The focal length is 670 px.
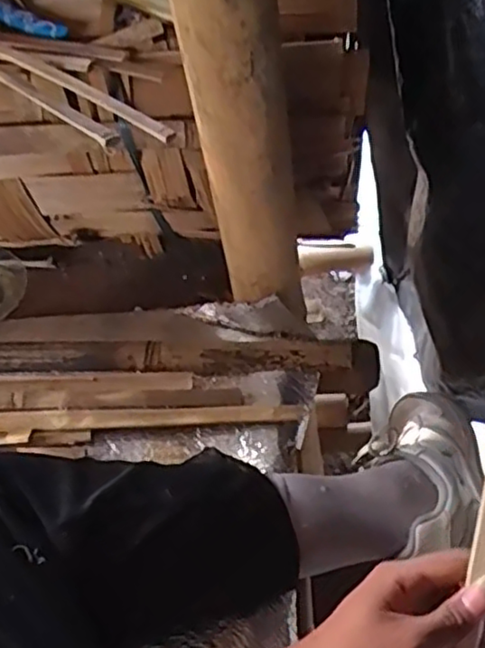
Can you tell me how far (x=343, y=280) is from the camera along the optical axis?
1.675 meters

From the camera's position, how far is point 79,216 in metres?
0.773

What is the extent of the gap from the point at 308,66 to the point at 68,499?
0.438 metres

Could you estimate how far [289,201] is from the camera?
0.673 meters

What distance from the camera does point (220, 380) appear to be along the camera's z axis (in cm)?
73.1

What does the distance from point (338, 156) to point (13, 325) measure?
441mm

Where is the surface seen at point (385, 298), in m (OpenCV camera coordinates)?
(0.310, -0.053, 1.440)

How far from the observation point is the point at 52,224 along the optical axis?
0.775 meters

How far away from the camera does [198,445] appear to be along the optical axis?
0.692 meters

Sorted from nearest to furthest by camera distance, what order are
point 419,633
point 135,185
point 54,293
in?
point 419,633 < point 135,185 < point 54,293

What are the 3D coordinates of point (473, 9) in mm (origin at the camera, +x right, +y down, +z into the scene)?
(214, -288, 633)

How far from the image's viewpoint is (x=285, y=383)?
2.410 ft

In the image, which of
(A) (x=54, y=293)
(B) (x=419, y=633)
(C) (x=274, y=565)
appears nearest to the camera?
(B) (x=419, y=633)

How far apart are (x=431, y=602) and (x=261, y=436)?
319mm

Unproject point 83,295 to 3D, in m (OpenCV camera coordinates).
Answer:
(-0.216, -0.037, 0.933)

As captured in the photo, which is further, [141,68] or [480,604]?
[141,68]

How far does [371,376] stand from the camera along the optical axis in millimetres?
757

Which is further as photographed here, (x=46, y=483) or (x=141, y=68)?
(x=141, y=68)

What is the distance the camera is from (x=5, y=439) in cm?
69.6

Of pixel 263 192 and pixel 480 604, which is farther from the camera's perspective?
pixel 263 192

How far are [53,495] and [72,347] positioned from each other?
279mm

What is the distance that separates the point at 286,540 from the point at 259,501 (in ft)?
0.222

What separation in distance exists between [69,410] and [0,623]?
28.4cm
